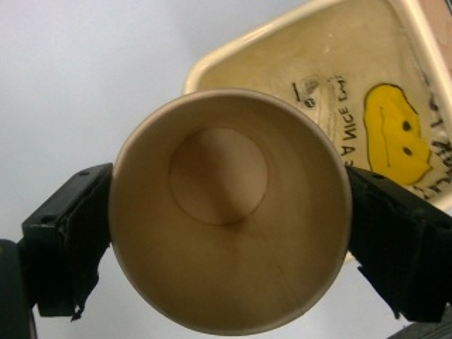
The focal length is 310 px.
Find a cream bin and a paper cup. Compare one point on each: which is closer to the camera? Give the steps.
Cream bin: pixel (432, 133), depth ≈ 21.1 cm
Paper cup: pixel (228, 212), depth ≈ 16.9 cm
Compare the depths: 16.9 < 21.1
Answer: paper cup
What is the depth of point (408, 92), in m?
0.219
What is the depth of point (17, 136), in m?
0.323
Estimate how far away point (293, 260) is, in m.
0.102
